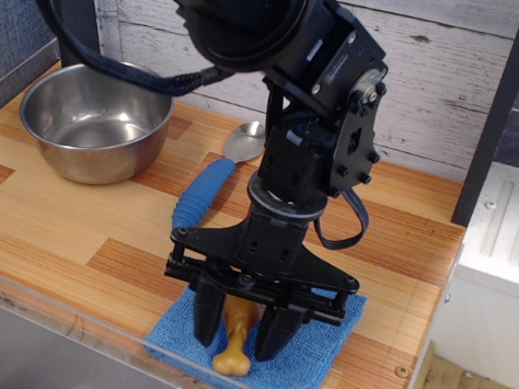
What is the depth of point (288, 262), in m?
0.34
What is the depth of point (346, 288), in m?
0.35
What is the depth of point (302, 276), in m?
0.35
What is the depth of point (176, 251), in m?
0.36
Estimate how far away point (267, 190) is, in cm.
32.5
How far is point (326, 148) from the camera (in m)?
0.30
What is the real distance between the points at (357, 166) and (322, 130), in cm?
2.3
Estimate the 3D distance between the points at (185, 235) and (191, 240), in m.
0.005
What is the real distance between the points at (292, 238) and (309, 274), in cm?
3.2
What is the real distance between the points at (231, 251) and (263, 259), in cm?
2.0
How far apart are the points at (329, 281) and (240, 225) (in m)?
0.06
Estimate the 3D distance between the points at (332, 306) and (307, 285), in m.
0.03
